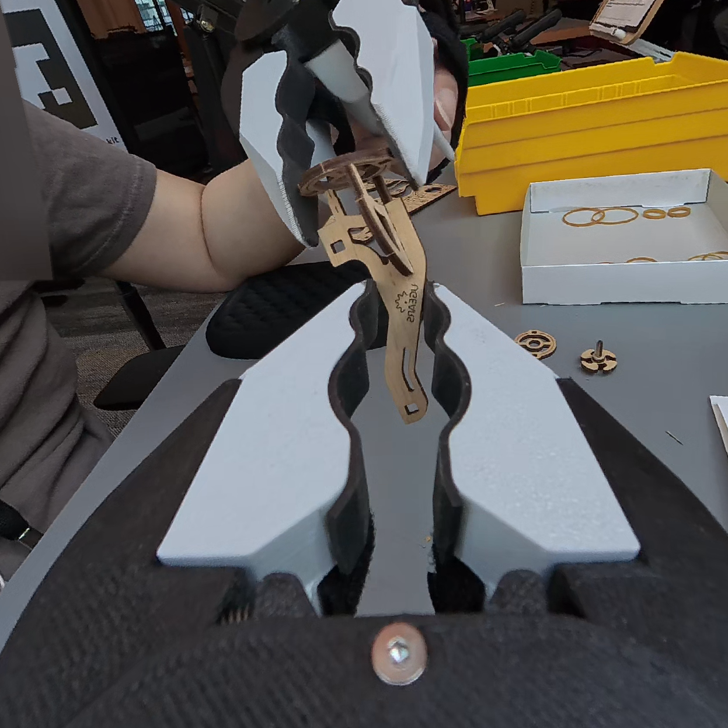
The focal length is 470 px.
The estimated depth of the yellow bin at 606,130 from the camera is 422 millimetres.
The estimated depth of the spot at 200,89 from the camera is 1333 millimetres.
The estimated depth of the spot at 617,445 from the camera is 77 millimetres.
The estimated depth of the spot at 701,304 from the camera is 309 millimetres.
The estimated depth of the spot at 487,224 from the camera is 486 millimetres.
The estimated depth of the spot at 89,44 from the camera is 694 millimetres.
